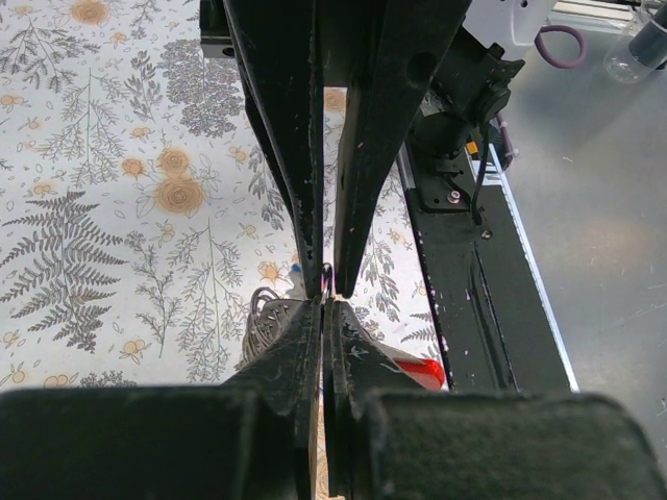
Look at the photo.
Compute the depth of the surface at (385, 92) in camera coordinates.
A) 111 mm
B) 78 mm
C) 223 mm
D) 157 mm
A) 111 mm
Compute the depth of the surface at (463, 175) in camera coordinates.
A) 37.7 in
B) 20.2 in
B) 20.2 in
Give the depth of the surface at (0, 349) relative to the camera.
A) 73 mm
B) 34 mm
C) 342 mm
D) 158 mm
C) 342 mm
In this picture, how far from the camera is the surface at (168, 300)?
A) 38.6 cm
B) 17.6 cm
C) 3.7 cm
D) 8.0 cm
A) 38.6 cm
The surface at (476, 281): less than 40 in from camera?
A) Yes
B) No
A) Yes
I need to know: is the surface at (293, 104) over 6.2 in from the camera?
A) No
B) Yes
A) No
